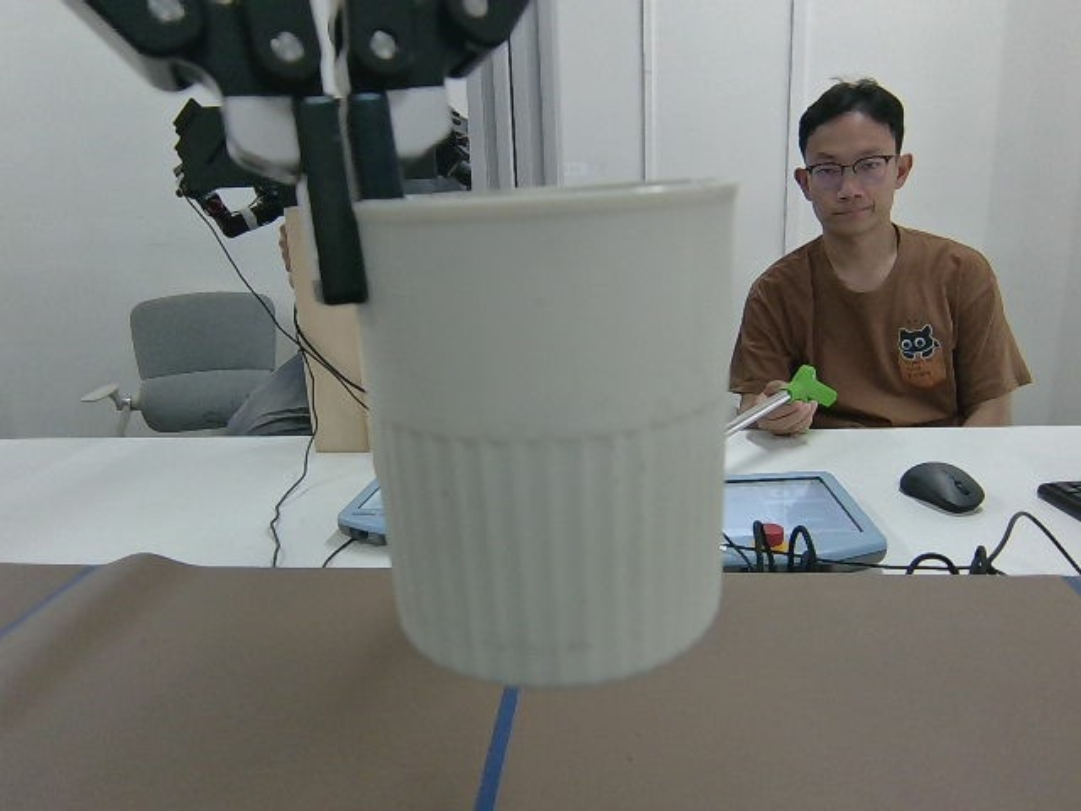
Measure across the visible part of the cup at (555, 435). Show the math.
Actual size: about 9.4 cm
Opposite edges: (372, 441), (722, 430)
Size in pixels = sqrt((722 - 372)^2 + (441 - 430)^2) = 350 px
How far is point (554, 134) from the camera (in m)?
0.524
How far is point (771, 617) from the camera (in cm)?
55.8
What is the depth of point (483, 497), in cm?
19.3
